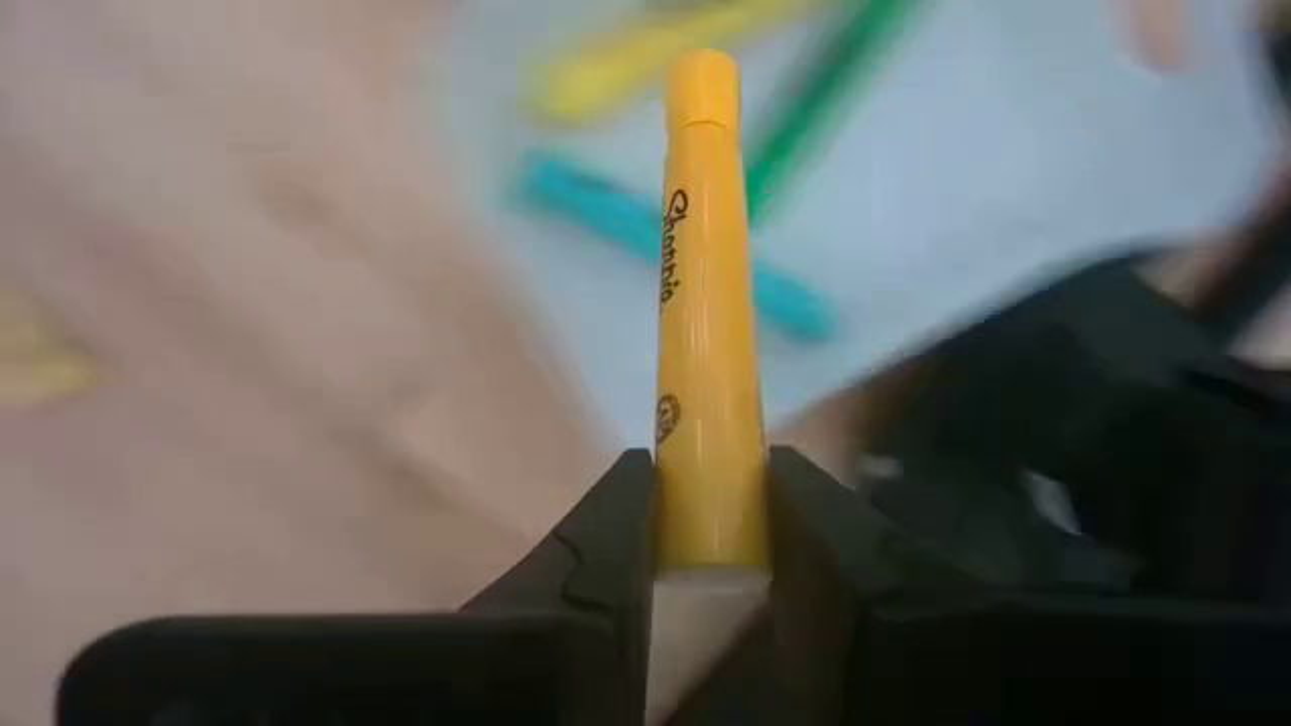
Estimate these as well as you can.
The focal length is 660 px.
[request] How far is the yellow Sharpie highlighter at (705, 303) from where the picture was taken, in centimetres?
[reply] 11.7
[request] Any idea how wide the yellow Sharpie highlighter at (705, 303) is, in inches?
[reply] 0.7
